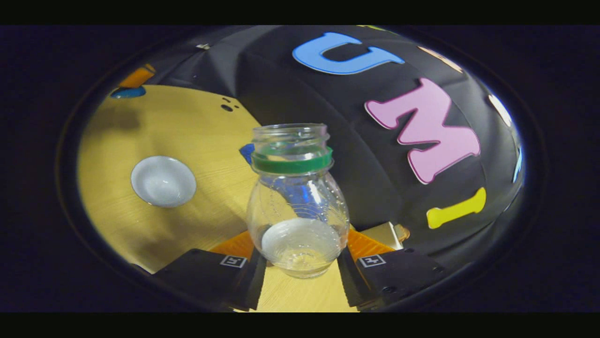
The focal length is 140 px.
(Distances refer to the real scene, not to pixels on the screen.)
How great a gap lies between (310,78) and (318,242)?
0.47m

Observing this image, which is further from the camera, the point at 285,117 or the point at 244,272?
the point at 285,117

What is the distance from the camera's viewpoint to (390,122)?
29.7cm

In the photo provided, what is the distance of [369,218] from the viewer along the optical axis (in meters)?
0.46

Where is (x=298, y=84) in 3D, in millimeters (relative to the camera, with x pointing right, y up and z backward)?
(-5, 349, -352)

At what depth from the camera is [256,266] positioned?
73 mm

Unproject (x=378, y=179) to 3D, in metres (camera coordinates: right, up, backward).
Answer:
(0.241, 0.004, -0.393)

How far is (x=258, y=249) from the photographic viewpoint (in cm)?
8.7

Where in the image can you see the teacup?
(163, 180)

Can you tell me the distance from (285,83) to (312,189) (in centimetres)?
48.2

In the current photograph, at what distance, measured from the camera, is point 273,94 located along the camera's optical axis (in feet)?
1.33

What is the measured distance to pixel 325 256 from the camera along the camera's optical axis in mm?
82

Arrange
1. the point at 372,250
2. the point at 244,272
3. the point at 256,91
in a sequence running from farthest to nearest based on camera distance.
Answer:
the point at 256,91, the point at 372,250, the point at 244,272

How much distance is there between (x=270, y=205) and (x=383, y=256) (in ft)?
0.28

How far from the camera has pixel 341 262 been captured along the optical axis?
9.0cm

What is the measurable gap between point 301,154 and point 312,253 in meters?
0.07

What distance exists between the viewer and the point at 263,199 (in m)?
0.08

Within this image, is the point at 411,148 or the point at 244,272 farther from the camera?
the point at 411,148
